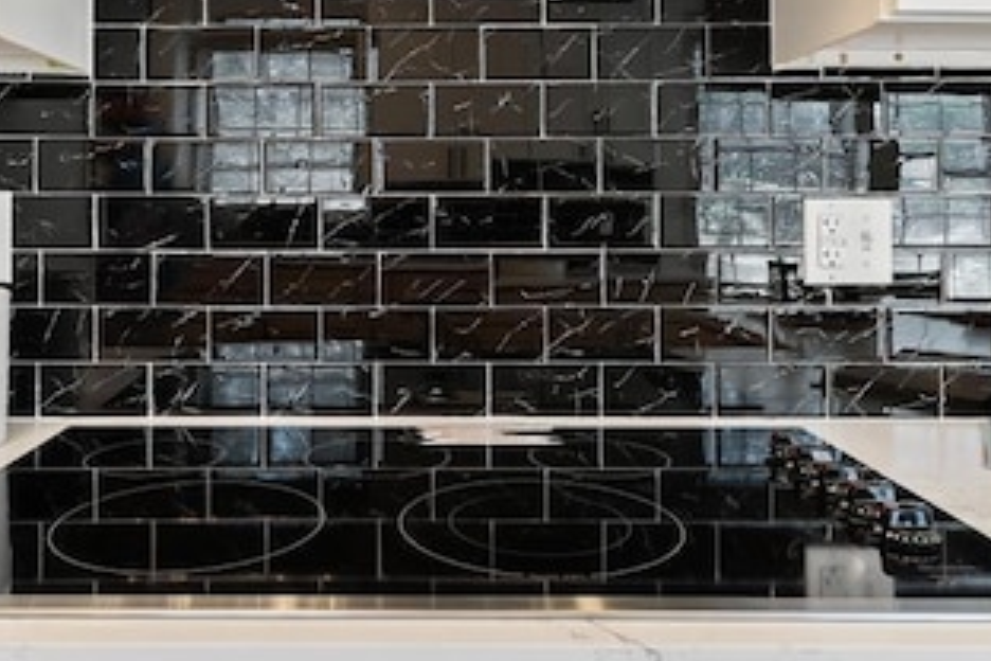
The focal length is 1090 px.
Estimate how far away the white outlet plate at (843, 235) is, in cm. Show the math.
Edge pixels: (802, 241), (896, 241)
Real size ~ 13.2 cm
Size in the image = 896 - 802 = 94 px
Depth = focal length * real size / size in the image = 1090 * 13.2 / 94 = 153.1 cm
